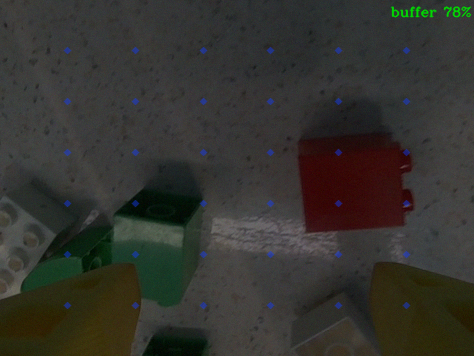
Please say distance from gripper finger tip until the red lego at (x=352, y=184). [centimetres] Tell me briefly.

About 7.0cm from the red lego at (x=352, y=184).

